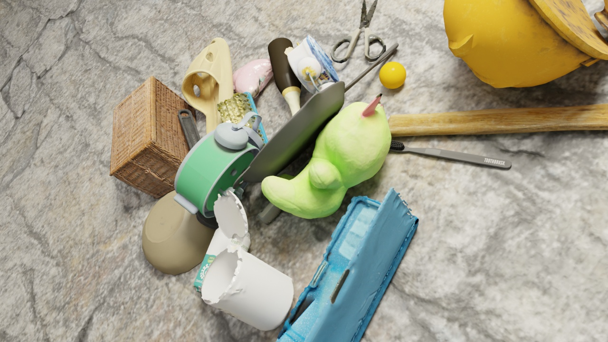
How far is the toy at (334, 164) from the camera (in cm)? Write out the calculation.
Edge pixels: (265, 197), (380, 94)
True size ~ 20.6 cm
Apparent size = sqrt((380 - 265)**2 + (197 - 94)**2) = 154 px
Focal length ~ 440 px
Depth = focal length * true size / apparent size = 440 * 20.6 / 154 = 58.9 cm
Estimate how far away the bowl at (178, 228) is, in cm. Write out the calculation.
Edge pixels: (150, 210), (201, 261)
True size ~ 11.9 cm
Apparent size = sqrt((201 - 150)**2 + (261 - 210)**2) = 72 px
Depth = focal length * true size / apparent size = 440 * 11.9 / 72 = 72.7 cm
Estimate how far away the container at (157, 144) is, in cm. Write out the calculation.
Edge pixels: (154, 77), (154, 198)
True size ~ 22.5 cm
Apparent size = 198 - 77 = 121 px
Depth = focal length * true size / apparent size = 440 * 22.5 / 121 = 81.8 cm
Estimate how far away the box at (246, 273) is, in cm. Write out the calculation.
Edge pixels: (214, 206), (285, 317)
True size ~ 16.5 cm
Apparent size = sqrt((285 - 214)**2 + (317 - 206)**2) = 132 px
Depth = focal length * true size / apparent size = 440 * 16.5 / 132 = 55.0 cm
